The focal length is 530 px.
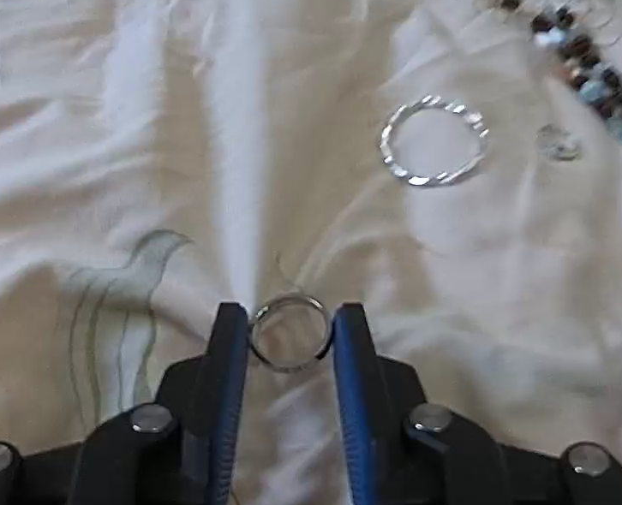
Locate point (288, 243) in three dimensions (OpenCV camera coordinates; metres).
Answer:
(-0.007, -0.003, 0.160)

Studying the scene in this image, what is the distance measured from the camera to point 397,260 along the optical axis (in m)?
0.162

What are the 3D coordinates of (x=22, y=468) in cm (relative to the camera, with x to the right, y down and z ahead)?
(-4.6, 3.7, 7.2)

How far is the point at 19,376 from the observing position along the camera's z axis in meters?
0.113

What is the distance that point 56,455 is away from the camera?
0.077 meters

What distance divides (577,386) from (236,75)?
0.151 meters

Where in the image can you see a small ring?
(289, 333)

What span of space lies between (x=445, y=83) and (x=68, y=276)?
16.1 centimetres

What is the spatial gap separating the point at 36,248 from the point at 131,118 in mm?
51

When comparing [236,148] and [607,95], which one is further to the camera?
[607,95]

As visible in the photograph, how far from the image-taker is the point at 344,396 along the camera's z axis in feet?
0.319

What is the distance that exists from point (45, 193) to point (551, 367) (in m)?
0.158

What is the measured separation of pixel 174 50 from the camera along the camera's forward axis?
16.9 cm

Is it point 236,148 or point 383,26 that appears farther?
point 383,26

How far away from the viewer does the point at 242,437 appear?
12.8 cm

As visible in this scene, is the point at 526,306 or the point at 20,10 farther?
the point at 20,10

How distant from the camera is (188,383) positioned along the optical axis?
0.317 ft

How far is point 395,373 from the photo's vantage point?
0.099m
